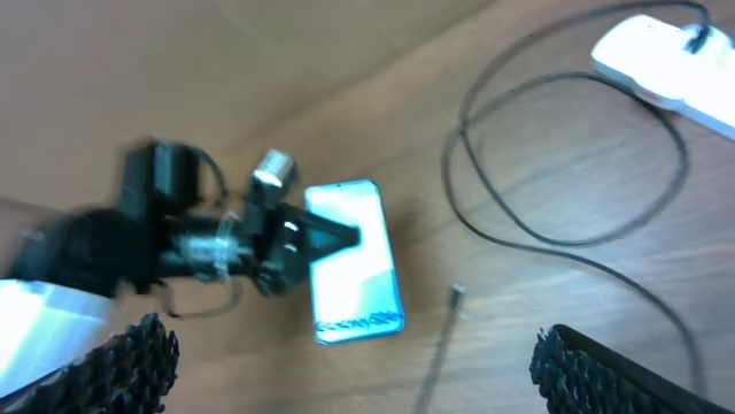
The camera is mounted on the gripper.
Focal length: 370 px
- If a laser pointer held at the white power strip put its dot on the phone, in which direction across the image was it shining, right or left?
- Left
- A point one quarter of the way from the phone toward the white power strip lies on which side of the phone, left or right?
- Right
